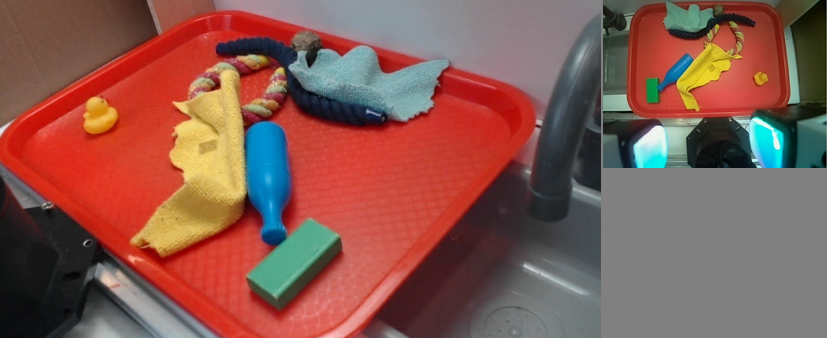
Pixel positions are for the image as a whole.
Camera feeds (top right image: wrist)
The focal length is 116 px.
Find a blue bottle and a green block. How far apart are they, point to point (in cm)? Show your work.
Blue bottle: pixel (675, 71), depth ≈ 26.7 cm
Green block: pixel (652, 90), depth ≈ 27.1 cm
Gap across the image ≈ 7.0 cm
Depth gap = 27.1 - 26.7 = 0.4 cm
Straight-line distance = √(gap across the image² + depth gap²) = √(7.0² + 0.4²) = 7.0 cm
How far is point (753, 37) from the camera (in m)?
0.300
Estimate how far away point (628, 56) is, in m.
0.273
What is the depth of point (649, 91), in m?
0.271
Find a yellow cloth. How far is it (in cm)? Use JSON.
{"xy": [702, 71], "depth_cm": 28.3}
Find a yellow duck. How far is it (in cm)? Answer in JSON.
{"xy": [760, 77], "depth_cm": 28.1}
